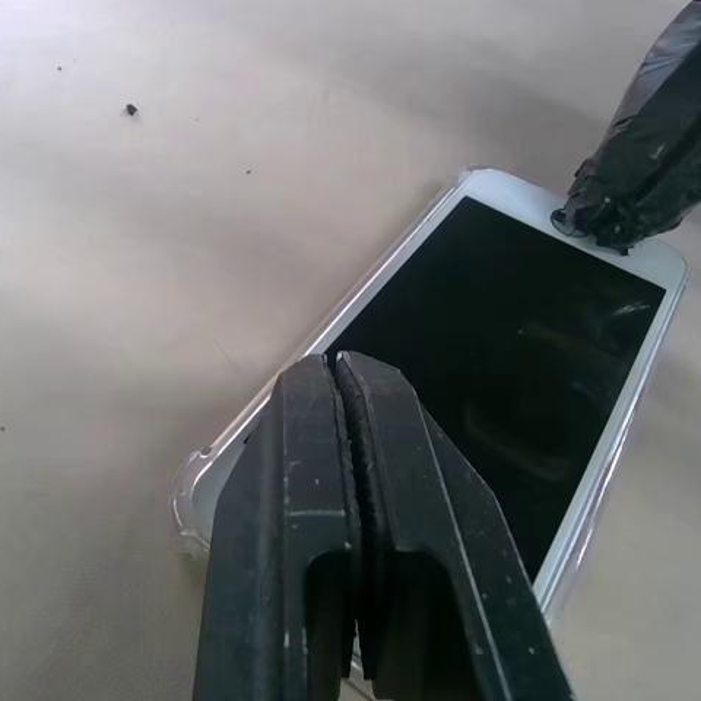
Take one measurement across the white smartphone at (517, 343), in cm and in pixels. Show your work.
Physical span ≈ 6.5 cm
Endpoints: (403, 234), (622, 444)
Apparent span = √((622 - 403)² + (444 - 234)²) = 303 px
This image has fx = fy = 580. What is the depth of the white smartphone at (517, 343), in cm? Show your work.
Depth = focal length · physical span / apparent span = 580 · 6.5 / 303 = 12.4 cm
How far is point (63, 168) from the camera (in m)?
0.135
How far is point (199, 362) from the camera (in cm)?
11.3
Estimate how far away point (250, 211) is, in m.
0.137
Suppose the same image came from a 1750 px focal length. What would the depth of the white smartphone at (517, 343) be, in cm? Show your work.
Depth = focal length · physical span / apparent span = 1750 · 6.5 / 303 = 37.5 cm
